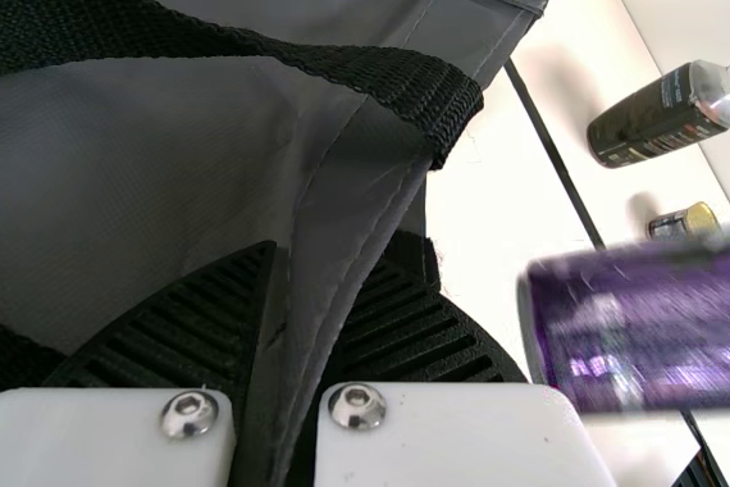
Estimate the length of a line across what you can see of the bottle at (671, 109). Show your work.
Real span ≈ 7.0 cm
Opposite edges: (660, 79), (685, 145)
Span in pixels = √((685 − 660)² + (145 − 79)²) = 71 px
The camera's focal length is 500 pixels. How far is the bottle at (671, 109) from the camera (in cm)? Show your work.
Depth = focal length × real span / span in pixels = 500 × 7.0 / 71 = 49.3 cm
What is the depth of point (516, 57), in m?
0.550
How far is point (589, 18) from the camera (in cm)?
64.5
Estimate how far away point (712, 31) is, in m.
0.631
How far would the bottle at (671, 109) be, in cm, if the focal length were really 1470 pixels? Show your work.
Depth = focal length × real span / span in pixels = 1470 × 7.0 / 71 = 144.9 cm
